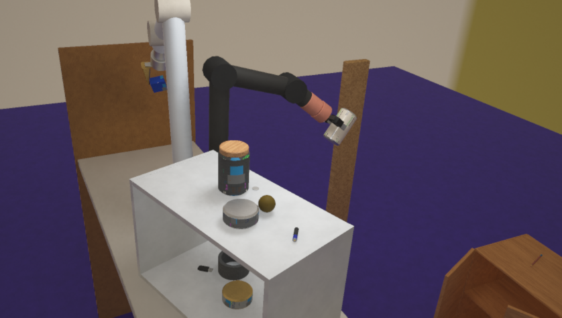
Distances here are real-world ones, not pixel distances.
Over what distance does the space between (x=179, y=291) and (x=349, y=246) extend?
1.697 ft

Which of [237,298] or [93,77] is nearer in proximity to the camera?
[237,298]

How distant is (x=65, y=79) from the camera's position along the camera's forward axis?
6.206ft

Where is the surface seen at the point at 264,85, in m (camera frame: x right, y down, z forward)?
(-0.050, -0.227, 1.494)

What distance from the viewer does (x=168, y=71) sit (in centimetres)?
145.0

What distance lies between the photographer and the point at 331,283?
3.818 feet

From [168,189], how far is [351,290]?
5.979 ft

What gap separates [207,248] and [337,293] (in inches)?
19.89

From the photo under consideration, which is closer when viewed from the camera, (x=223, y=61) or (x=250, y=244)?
(x=250, y=244)

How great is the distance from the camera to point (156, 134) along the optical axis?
2.178m

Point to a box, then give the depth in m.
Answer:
(158, 83), 1.883 m

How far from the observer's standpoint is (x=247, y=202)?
114.6 centimetres

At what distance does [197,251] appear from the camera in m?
1.524

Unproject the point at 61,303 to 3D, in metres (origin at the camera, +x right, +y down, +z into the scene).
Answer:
(-1.170, 0.771, 2.561)

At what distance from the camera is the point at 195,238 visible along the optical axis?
1528 millimetres

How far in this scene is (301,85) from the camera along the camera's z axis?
1.552 meters

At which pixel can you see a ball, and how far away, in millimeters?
[266, 203], 1150 millimeters

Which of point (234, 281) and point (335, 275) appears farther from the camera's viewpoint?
point (234, 281)

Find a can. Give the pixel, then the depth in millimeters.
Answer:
(237, 295), 1310 millimeters

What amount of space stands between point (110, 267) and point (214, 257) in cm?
108.5
